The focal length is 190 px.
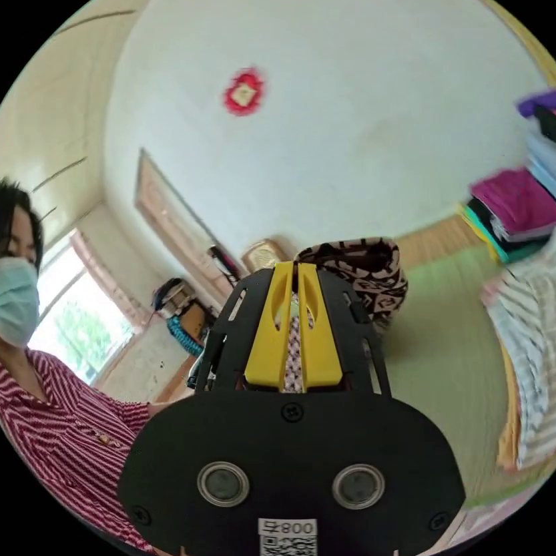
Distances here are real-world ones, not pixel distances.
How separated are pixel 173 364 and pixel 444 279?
3.674 m

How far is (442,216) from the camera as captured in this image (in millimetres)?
655

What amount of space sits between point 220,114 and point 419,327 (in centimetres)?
139.7

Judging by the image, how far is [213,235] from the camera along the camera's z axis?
156.0 cm

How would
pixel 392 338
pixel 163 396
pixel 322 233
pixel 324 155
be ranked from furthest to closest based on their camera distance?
pixel 163 396
pixel 322 233
pixel 324 155
pixel 392 338

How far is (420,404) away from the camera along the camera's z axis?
0.312m

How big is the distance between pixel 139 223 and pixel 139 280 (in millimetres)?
1026

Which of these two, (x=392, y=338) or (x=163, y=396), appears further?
(x=163, y=396)

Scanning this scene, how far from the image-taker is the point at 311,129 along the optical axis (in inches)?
27.50

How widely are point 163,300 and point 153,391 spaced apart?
1.720 metres

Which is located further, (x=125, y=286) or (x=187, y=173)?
(x=125, y=286)

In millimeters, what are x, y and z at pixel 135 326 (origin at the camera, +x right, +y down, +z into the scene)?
(-2344, 803, 2510)

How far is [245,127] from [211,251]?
1.095m

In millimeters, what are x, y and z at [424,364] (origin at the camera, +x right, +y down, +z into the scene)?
(394, 242, 380)

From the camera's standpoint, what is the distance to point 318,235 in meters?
1.083

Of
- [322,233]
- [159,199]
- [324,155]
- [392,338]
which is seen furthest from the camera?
[159,199]

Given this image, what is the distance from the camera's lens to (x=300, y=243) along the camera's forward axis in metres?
1.191

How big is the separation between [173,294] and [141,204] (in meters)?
1.284

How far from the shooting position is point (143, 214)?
202.1 cm

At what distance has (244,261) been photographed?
1.474 metres

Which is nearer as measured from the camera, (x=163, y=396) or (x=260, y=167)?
(x=260, y=167)

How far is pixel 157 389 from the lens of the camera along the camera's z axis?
2.478 metres

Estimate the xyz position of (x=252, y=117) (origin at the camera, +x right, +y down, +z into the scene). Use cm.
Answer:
(-15.0, -84.0, 75.7)
